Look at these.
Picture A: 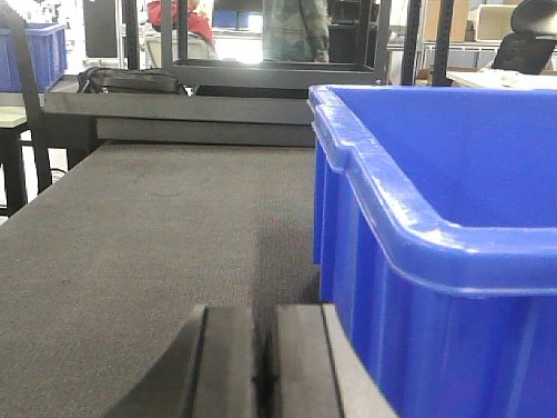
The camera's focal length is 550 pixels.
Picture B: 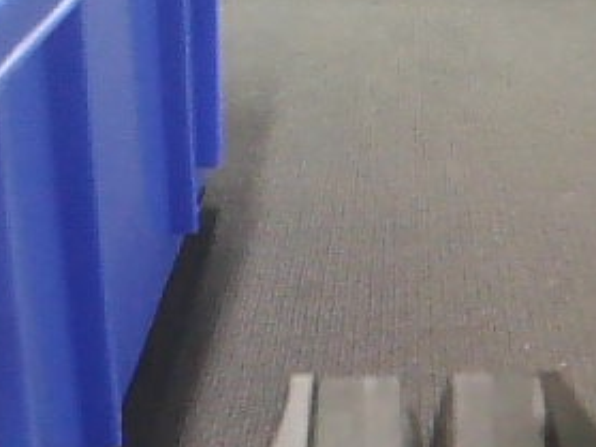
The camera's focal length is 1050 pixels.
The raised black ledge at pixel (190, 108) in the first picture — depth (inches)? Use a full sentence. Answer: The depth at the raised black ledge at pixel (190, 108) in the first picture is 36.8 inches.
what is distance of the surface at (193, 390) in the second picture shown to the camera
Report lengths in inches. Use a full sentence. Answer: From where the picture was taken, the surface at (193, 390) in the second picture shown is about 14.9 inches away.
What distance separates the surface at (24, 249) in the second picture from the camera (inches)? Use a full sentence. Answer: The surface at (24, 249) in the second picture lies at roughly 9.8 inches from the camera.
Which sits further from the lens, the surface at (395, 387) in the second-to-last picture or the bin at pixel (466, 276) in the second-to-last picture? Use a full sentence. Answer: As for the bin at pixel (466, 276) in the second-to-last picture and the surface at (395, 387) in the second-to-last picture, the farther away is the surface at (395, 387) in the second-to-last picture.
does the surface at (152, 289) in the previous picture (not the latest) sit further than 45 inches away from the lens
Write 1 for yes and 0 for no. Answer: 0
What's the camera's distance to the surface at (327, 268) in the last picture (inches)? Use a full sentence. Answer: The camera is separated from the surface at (327, 268) in the last picture by 17.7 inches.
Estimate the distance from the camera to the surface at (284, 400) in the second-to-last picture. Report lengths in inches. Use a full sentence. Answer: The surface at (284, 400) in the second-to-last picture sits 3.1 inches from the camera.
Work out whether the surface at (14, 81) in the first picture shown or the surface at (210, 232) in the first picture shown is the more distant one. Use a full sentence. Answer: As for the surface at (14, 81) in the first picture shown and the surface at (210, 232) in the first picture shown, the farther away is the surface at (14, 81) in the first picture shown.
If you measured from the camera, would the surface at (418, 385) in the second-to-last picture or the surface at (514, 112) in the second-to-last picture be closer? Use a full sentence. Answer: From the camera's viewpoint, the closer of the surface at (418, 385) in the second-to-last picture and the surface at (514, 112) in the second-to-last picture is the surface at (418, 385) in the second-to-last picture.
